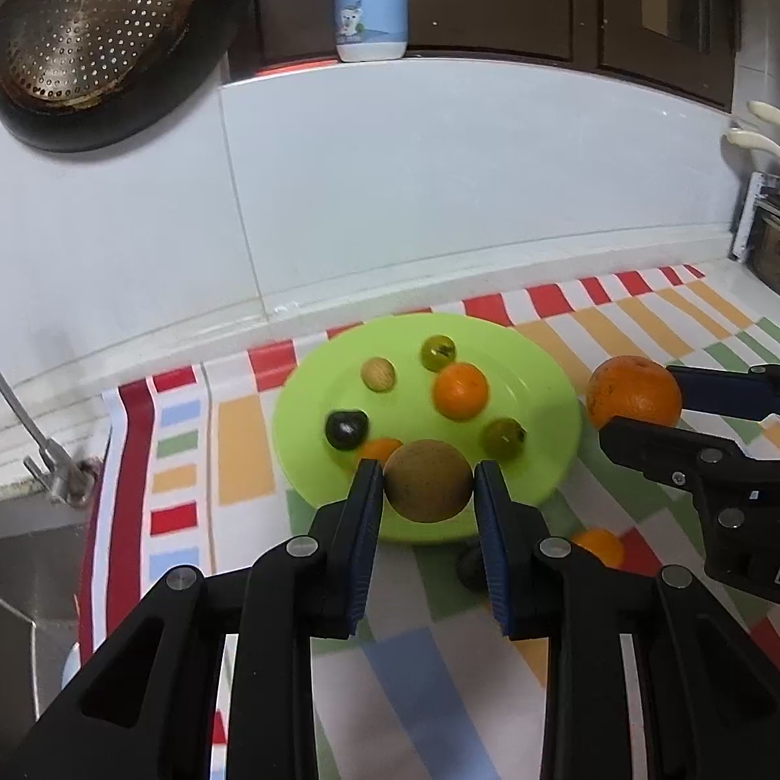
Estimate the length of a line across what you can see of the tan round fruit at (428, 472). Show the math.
True size ≈ 2.5 cm
Edge pixels: (428, 440), (428, 522)
Size in the image = 522 - 440 = 82 px
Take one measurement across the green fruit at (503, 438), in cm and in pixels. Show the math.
True size ≈ 2.9 cm
Edge pixels: (488, 423), (519, 454)
Size in the image = √((519 - 488)² + (454 - 423)²) = 44 px
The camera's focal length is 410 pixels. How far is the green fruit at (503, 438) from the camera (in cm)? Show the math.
Depth = focal length · true size / size in the image = 410 · 2.9 / 44 = 27.0 cm
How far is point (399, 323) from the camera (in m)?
0.36
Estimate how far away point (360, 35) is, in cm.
23.6
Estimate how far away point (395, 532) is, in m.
0.21
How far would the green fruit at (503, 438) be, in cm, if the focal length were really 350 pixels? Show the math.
Depth = focal length · true size / size in the image = 350 · 2.9 / 44 = 23.1 cm
